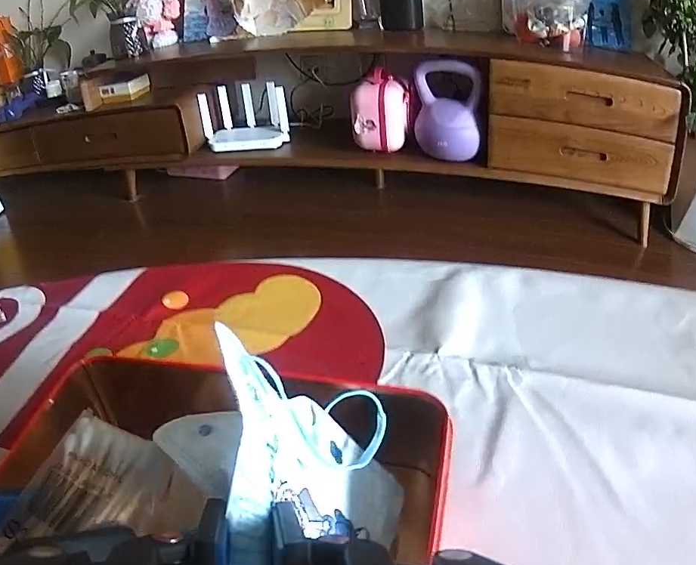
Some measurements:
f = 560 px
Of the point at x=529, y=449 and the blue face mask at x=257, y=442, the more remote from the camera is the point at x=529, y=449.
From the viewpoint of this photo, the point at x=486, y=197 is 159.3 cm away.
The actual distance between the blue face mask at x=257, y=442 and the point at x=600, y=338 is close to 28.4 cm.
The distance between the lens and the point at x=600, y=338 is 34.3 cm.
The z-distance from the camera to the point at x=315, y=343 is 35.1 cm.
In camera coordinates, the point at x=660, y=335 has a depth of 34.4 cm.
The estimated depth of the point at x=134, y=138 from the camera is 157.1 cm.
